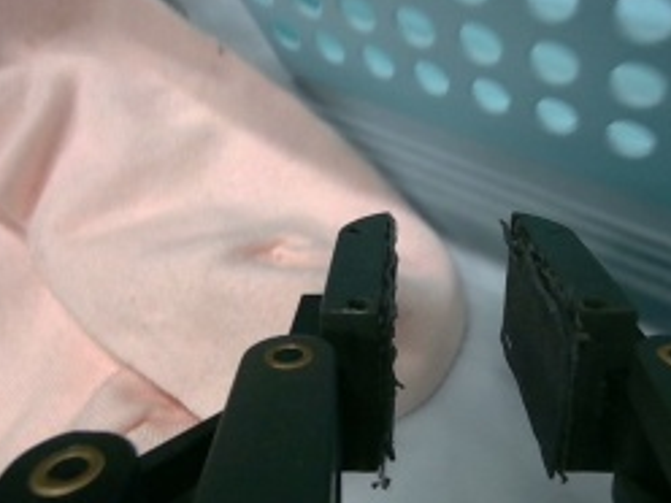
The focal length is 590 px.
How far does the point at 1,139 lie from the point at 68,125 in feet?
0.059

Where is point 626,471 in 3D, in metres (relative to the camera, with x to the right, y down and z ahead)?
(0.035, 0.027, 0.069)

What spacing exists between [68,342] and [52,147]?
5.7 cm

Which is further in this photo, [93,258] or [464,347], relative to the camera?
[93,258]

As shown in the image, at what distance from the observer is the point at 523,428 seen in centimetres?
11.0

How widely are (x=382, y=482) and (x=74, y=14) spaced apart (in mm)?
147

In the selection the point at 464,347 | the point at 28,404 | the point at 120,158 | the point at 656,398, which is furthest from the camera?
the point at 120,158

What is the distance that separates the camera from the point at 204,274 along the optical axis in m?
0.119

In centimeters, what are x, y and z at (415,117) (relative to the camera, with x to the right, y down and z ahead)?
(2.1, -3.4, 14.9)

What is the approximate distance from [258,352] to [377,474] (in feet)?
0.187

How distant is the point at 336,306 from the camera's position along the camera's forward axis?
75 millimetres

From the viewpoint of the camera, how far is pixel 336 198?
5.28 inches

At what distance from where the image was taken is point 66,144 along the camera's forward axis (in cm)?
16.1

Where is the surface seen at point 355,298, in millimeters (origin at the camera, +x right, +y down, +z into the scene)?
(3, 6, 76)

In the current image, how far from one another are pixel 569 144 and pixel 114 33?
0.415ft

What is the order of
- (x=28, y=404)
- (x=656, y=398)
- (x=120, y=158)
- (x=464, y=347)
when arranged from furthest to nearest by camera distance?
(x=120, y=158)
(x=28, y=404)
(x=464, y=347)
(x=656, y=398)

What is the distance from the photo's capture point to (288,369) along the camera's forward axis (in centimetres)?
6.8

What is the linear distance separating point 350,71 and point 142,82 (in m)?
0.060

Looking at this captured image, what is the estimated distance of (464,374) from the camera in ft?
0.351

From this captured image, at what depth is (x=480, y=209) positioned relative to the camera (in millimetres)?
135

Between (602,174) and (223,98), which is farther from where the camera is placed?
(223,98)

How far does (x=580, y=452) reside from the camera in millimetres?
74

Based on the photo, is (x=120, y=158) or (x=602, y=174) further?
(x=120, y=158)
